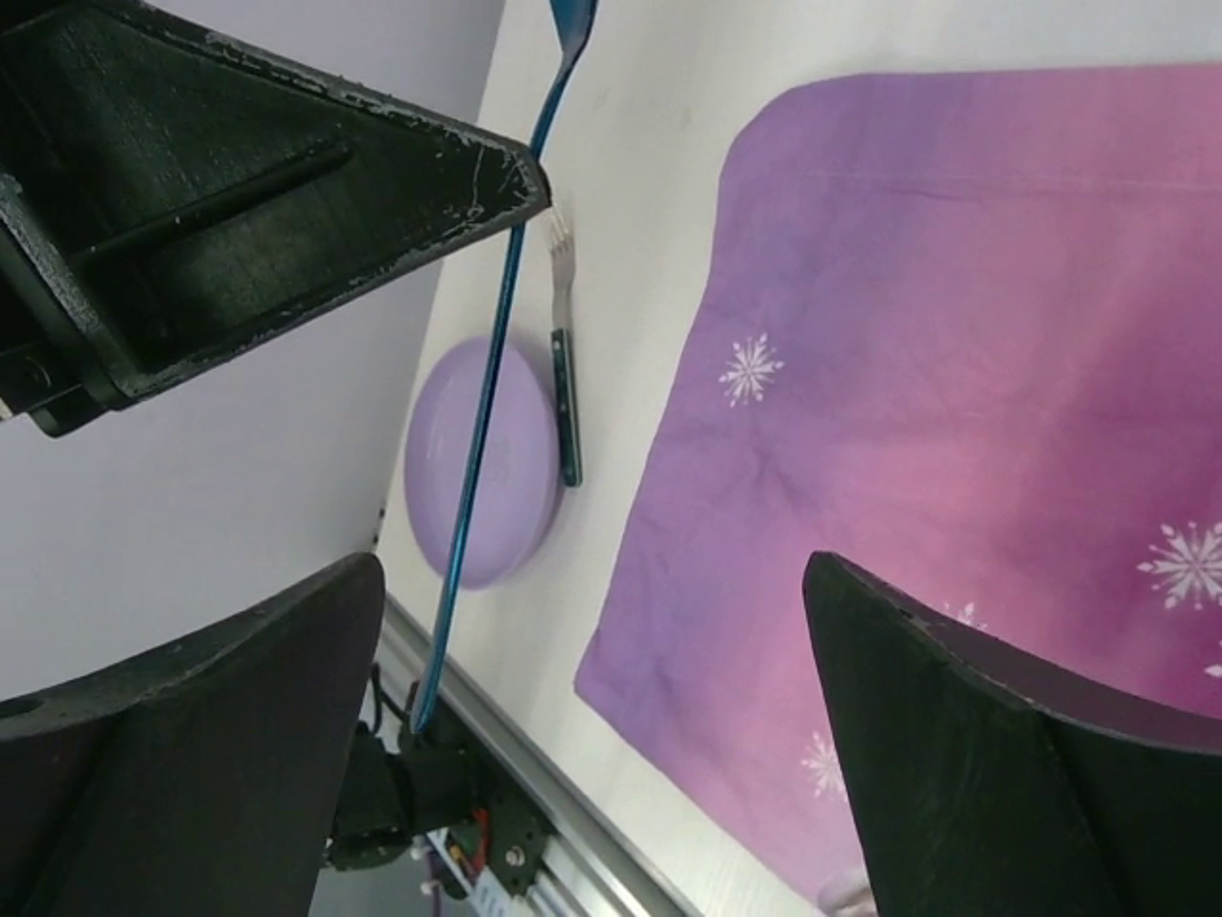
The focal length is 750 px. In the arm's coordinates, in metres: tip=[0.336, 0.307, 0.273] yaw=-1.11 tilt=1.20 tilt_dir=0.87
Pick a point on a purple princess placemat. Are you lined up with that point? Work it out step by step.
Purple princess placemat: pixel (948, 381)
Going straight down, the gripper lands at: (1008, 575)
Offset right in the picture ≈ -0.020 m
Offset up in the picture ≈ 0.090 m
Picture right, in the arm's axes = (cos(yaw), sin(yaw)) = (cos(-1.11), sin(-1.11)) = (0.445, -0.896)
Picture up, in the arm's axes = (-sin(yaw), cos(yaw)) = (0.896, 0.445)
Move = offset right * picture right + offset up * picture up = -0.020 * (0.445, -0.896) + 0.090 * (0.896, 0.445) = (0.072, 0.058) m
New position = tip + move = (0.336, 0.307) + (0.072, 0.058) = (0.408, 0.365) m
Length of the move = sqrt(0.072^2 + 0.058^2) = 0.092 m
Lined up (within 0.02 m)? 0.092 >= 0.02, so no
